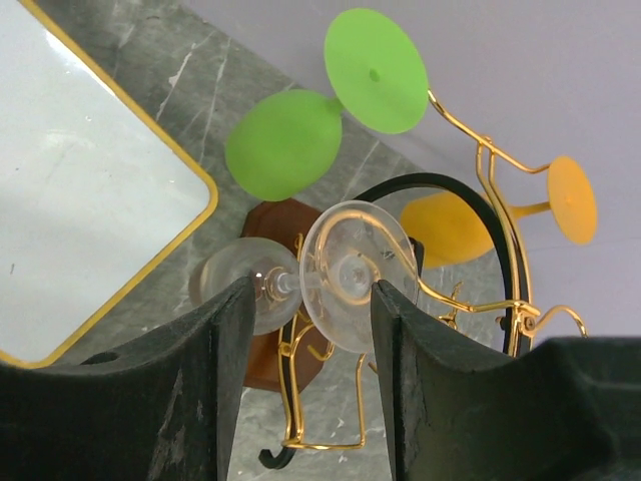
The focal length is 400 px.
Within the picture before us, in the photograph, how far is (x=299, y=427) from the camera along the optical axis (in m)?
0.36

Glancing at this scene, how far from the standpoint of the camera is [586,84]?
400 mm

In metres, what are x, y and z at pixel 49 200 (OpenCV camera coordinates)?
(-0.193, -0.025, 0.270)

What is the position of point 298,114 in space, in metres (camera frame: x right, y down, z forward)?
(-0.021, -0.089, 0.284)

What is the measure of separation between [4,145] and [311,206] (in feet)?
0.99

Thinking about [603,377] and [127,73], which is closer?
[603,377]

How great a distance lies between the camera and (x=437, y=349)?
0.08 meters

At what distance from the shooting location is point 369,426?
0.50 m

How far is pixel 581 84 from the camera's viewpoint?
15.79 inches

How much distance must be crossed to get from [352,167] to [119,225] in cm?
33.0

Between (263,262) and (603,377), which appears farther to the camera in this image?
(263,262)

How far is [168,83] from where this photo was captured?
1.365 ft

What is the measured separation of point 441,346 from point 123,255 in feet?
0.90

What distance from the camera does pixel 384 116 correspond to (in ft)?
0.74

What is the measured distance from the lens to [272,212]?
447 mm

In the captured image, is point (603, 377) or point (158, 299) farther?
point (158, 299)

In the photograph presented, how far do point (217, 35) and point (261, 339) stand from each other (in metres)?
0.35

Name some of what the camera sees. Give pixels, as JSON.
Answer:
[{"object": "wine glass rack", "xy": [501, 230]}, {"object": "clear wine glass", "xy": [351, 271]}]
